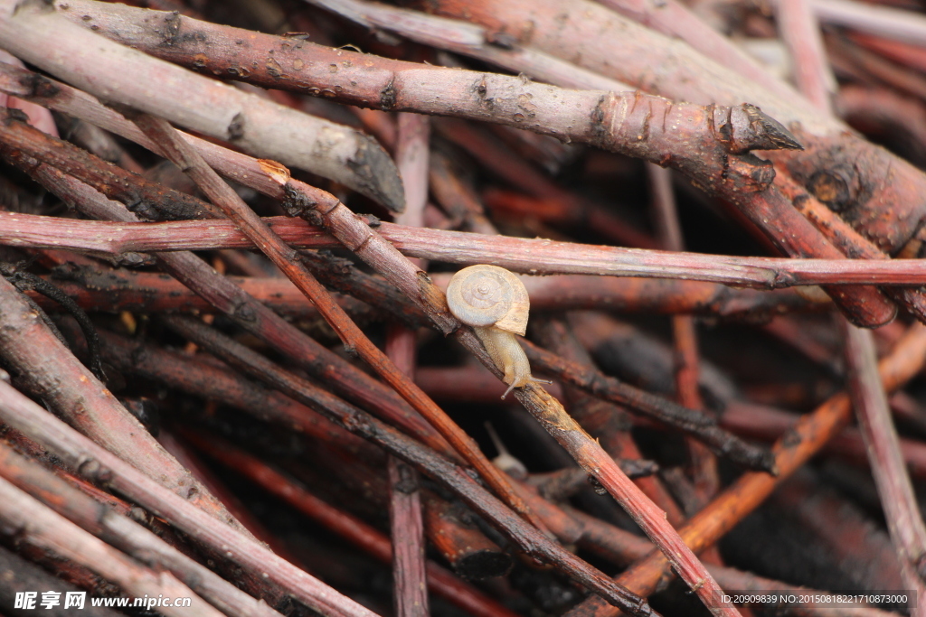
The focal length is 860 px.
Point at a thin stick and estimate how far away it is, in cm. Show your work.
Position in the image: (323, 301)
Opposite edges: (143, 115), (537, 523)
Apparent span = √((537 − 143)² + (523 − 115)²) = 567 px
Physical span ≈ 8.2 cm
Depth = focal length × physical span ÷ apparent span = 860 × 8.2 ÷ 567 = 12.4 cm
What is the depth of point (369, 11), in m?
0.156
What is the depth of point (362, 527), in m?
0.158
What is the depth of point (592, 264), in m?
0.126
